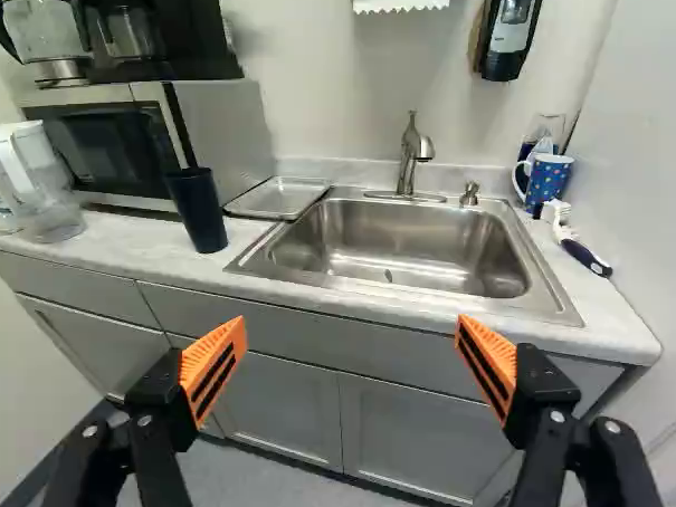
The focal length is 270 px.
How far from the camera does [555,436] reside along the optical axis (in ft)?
0.30

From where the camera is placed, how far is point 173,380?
11.5cm

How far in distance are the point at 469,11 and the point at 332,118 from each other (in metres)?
0.46

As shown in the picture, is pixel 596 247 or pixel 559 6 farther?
pixel 559 6

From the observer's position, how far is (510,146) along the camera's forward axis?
2.601ft

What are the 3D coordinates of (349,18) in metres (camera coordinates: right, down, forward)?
(0.032, -0.656, 0.753)

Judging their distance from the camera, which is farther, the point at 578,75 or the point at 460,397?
the point at 578,75

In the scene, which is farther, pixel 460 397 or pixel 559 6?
pixel 559 6

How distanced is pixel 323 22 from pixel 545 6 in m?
0.57

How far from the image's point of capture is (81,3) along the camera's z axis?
1.886 ft

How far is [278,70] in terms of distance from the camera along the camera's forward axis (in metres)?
0.87

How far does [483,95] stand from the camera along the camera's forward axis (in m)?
0.75

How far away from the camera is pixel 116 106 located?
1.986 feet

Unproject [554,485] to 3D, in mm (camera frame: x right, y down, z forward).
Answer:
(68, 73, 76)

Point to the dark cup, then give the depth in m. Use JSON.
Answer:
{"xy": [199, 212], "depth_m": 0.551}

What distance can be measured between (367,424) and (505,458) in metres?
0.32

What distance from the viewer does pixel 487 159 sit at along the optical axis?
2.709ft

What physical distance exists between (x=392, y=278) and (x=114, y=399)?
119.2 cm
